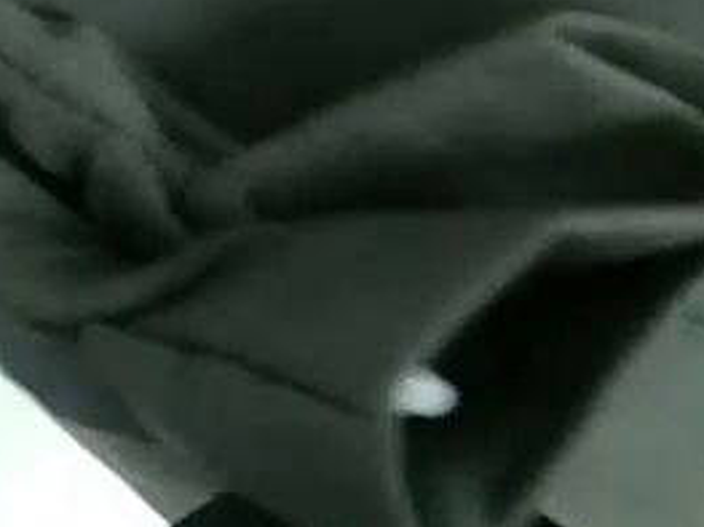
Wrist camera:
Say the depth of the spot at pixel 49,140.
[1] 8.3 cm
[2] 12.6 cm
2
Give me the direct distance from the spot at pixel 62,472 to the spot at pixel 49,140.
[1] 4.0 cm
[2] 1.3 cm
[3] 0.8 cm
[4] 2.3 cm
1
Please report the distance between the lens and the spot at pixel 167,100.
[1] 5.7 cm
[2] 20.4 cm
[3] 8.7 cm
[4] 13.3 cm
4
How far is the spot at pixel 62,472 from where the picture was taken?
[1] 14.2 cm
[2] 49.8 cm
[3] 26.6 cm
1
